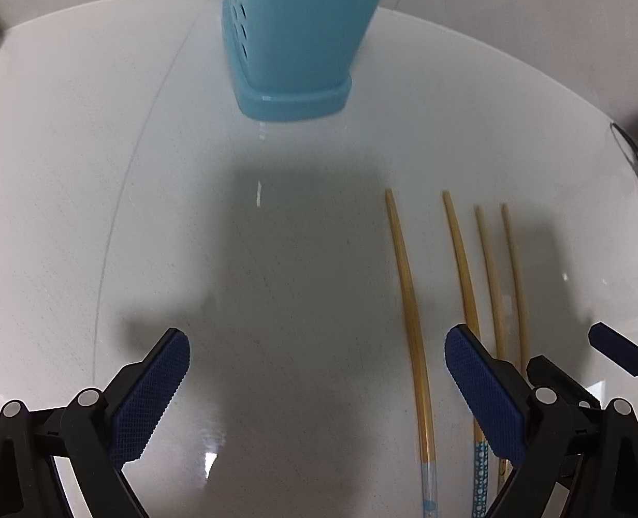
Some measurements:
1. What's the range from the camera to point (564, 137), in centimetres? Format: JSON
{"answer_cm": 26.7}
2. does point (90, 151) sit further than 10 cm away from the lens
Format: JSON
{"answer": true}
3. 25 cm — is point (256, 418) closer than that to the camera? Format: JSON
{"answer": true}
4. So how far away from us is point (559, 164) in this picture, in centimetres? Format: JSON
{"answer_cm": 24.7}
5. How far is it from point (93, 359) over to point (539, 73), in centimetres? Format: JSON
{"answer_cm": 54.3}
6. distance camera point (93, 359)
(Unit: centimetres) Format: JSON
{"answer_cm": 13.0}
